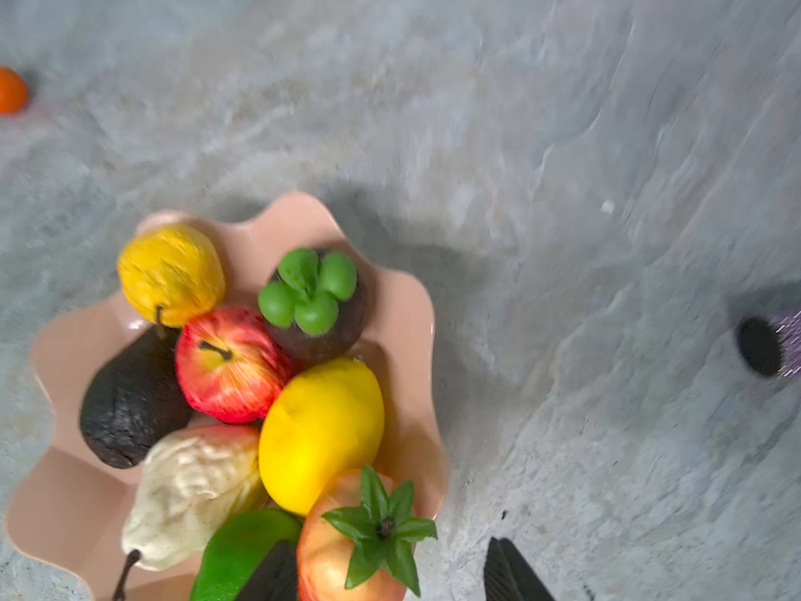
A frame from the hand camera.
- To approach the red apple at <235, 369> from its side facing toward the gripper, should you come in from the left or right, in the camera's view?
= right
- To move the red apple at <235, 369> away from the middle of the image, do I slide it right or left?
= left
